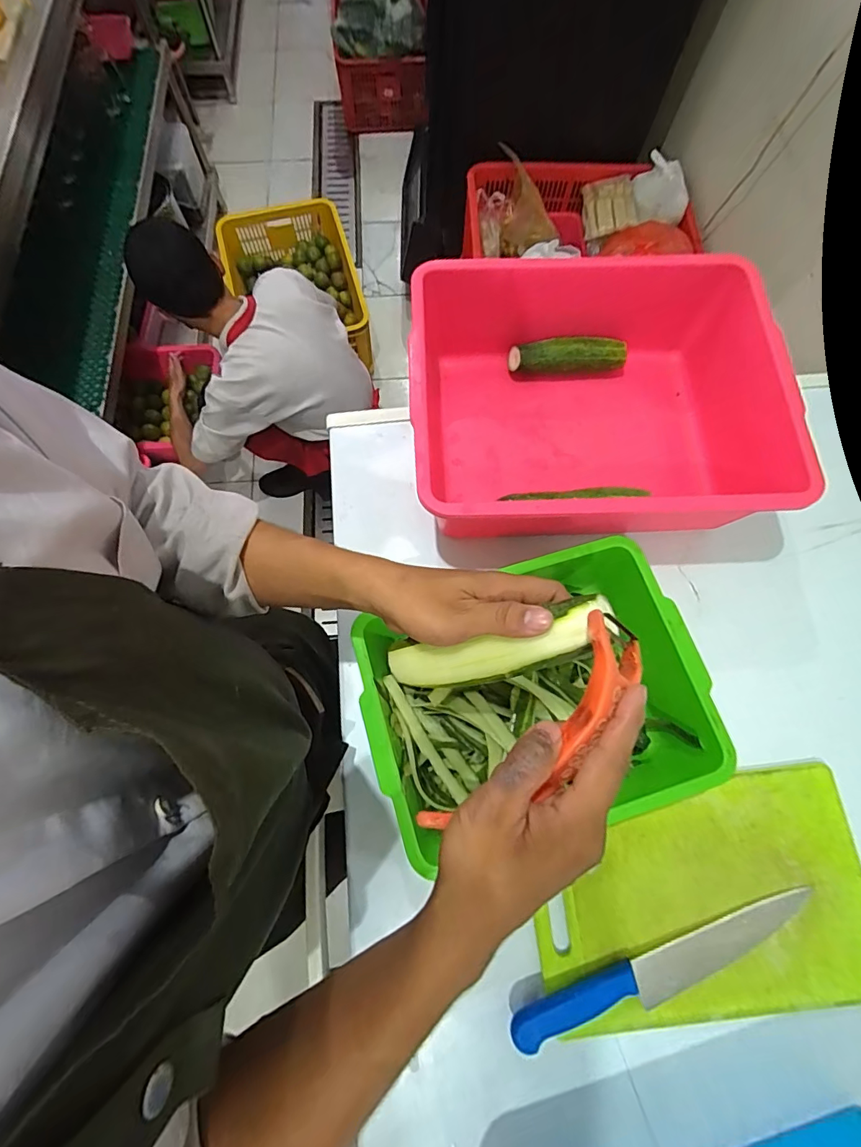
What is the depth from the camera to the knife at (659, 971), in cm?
42.4
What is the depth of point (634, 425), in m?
0.469
